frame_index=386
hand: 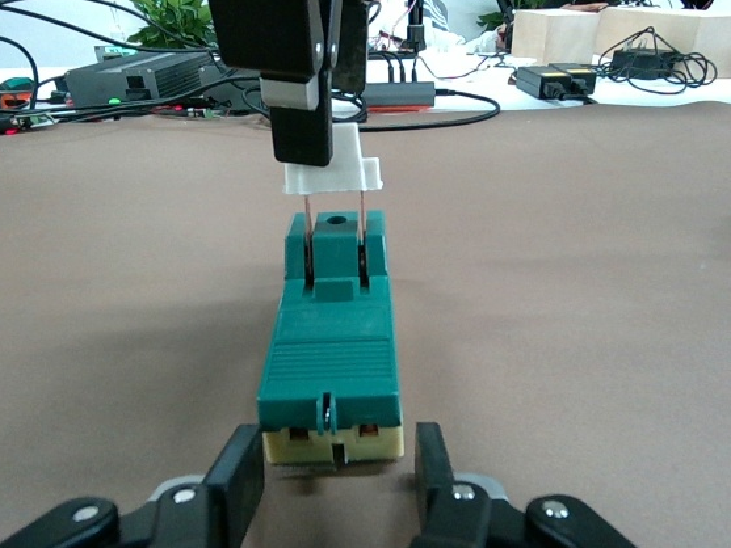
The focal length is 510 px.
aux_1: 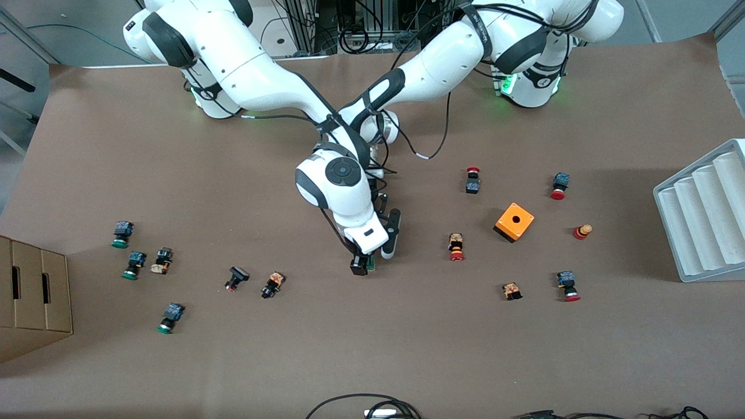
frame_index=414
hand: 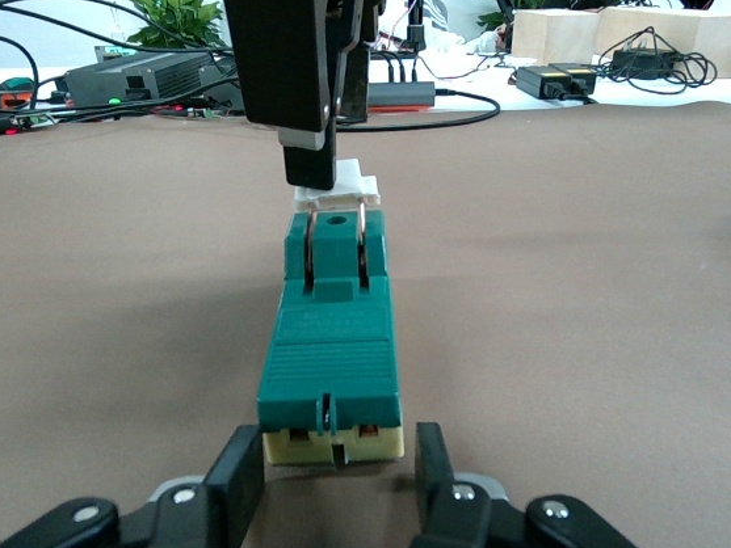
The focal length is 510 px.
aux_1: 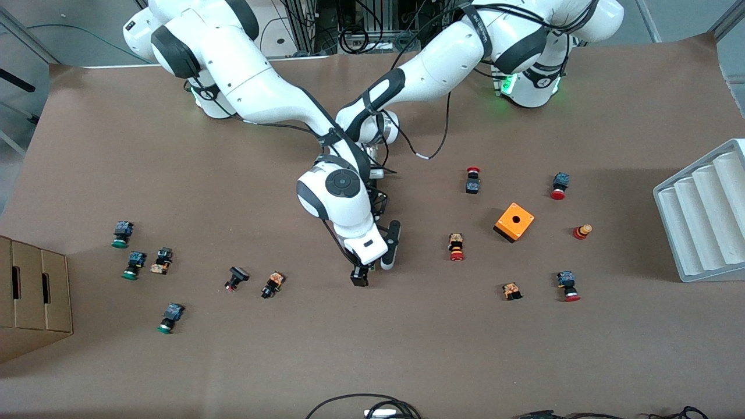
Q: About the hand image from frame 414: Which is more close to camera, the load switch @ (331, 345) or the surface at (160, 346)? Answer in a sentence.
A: The load switch @ (331, 345) sits closer.
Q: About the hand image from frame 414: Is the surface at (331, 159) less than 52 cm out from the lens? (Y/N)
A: Y
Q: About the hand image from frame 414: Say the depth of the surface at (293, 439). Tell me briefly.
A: Close to 15.5 cm.
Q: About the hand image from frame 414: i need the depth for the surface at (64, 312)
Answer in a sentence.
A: Its depth is about 25.2 cm.
